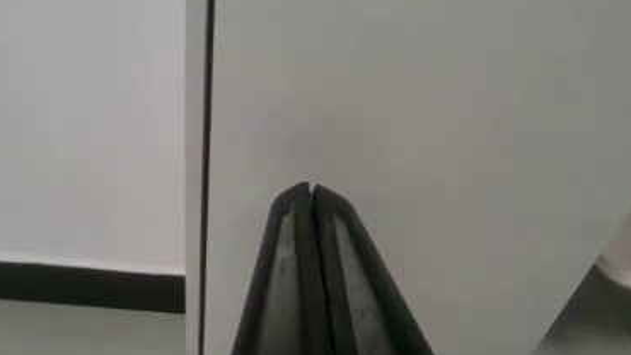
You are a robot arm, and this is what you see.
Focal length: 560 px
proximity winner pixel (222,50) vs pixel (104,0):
pixel (222,50)
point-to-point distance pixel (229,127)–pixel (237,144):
1 cm
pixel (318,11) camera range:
23 cm
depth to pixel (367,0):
23 cm
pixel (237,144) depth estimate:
26 cm
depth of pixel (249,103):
24 cm
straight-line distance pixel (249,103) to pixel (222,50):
3 cm
